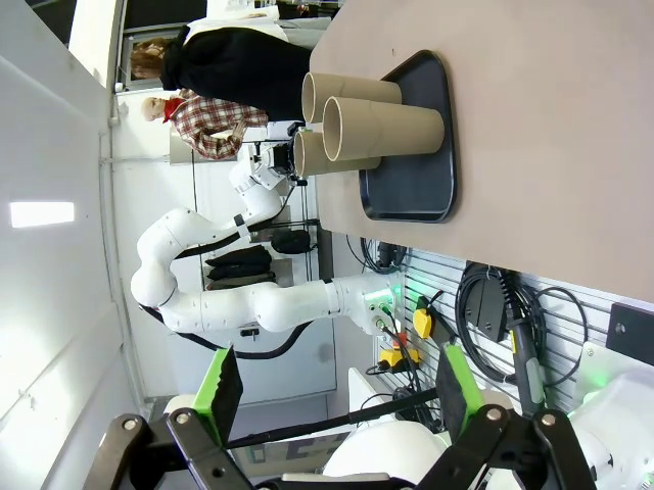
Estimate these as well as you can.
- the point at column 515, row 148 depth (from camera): 14.3 in.
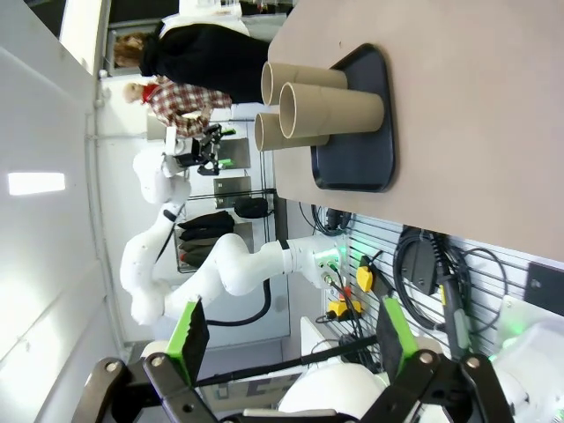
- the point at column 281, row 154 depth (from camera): 42.4 in.
